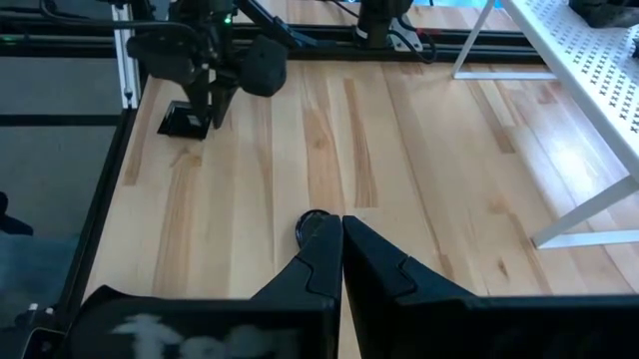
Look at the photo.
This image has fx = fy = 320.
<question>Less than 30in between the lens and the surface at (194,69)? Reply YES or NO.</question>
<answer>YES</answer>
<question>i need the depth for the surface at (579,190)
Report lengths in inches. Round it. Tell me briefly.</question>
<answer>It's 17in away.</answer>
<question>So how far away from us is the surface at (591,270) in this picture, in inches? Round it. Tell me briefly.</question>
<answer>That's 15in.</answer>
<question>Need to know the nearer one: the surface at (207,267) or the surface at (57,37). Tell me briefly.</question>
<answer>The surface at (207,267) is in front.</answer>
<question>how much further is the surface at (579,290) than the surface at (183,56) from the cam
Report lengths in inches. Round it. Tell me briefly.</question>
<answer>The surface at (579,290) is 2in farther back.</answer>
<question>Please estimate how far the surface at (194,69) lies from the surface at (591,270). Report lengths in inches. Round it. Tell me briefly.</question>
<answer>Looks like 19in.</answer>
